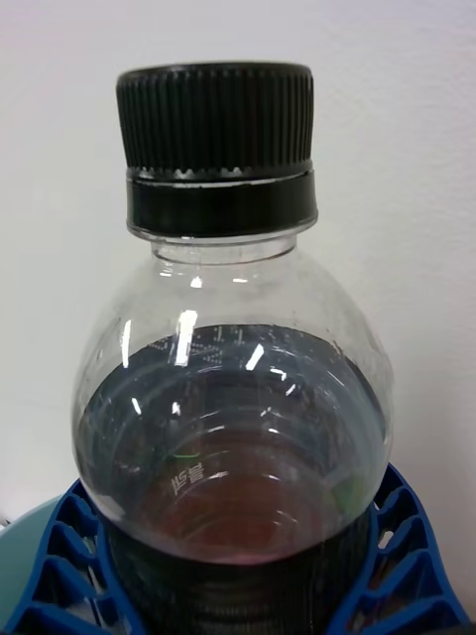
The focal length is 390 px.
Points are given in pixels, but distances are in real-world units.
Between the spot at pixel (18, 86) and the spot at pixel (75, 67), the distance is 0.059 m.
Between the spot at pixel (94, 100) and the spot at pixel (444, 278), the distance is 0.294 m.
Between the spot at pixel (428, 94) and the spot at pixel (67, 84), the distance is 0.263 m.
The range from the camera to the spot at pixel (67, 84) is 0.302 m.
